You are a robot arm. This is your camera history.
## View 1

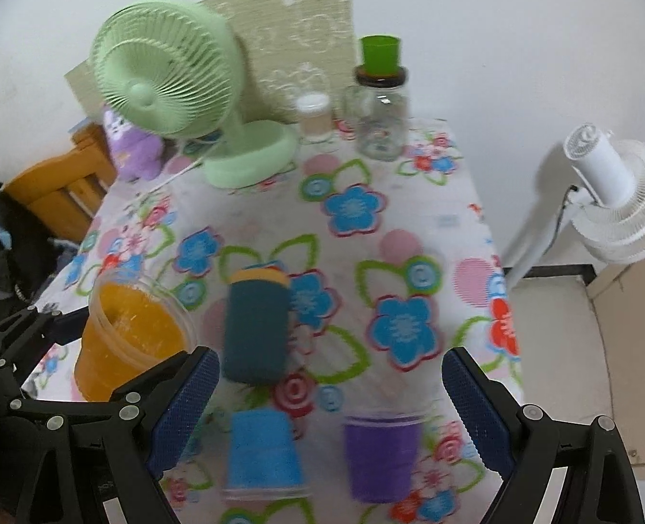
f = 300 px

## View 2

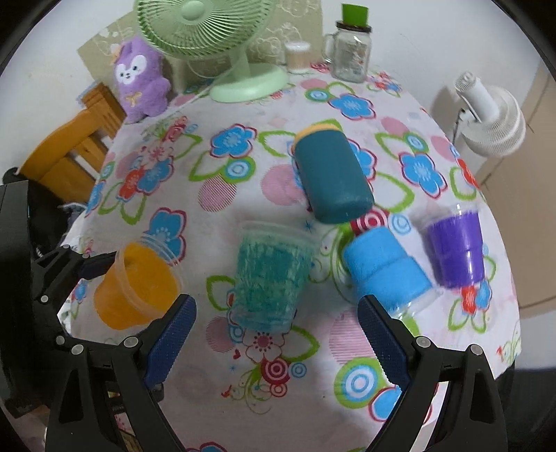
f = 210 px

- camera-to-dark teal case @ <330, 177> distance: 19.7 centimeters
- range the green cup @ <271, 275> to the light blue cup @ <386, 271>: 8.9 centimeters
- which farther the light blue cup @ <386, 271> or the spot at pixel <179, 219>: the spot at pixel <179, 219>
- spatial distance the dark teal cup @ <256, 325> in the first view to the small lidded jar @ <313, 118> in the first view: 34.2 centimeters
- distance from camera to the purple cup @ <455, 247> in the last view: 15.8 centimeters
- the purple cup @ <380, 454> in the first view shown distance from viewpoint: 18.8 centimeters
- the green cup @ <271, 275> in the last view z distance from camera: 15.6 centimeters
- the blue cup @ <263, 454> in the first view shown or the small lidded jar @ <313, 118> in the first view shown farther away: the small lidded jar
